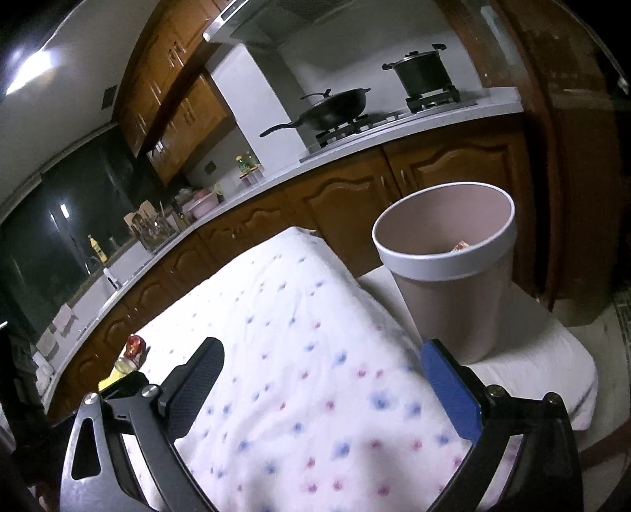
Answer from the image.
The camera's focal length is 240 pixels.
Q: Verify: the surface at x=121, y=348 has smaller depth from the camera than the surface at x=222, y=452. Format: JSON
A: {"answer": false}
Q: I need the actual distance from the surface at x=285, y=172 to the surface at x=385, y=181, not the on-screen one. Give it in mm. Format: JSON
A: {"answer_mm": 410}
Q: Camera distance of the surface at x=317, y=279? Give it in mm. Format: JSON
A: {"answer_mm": 339}
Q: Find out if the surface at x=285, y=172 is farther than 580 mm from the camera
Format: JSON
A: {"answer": true}
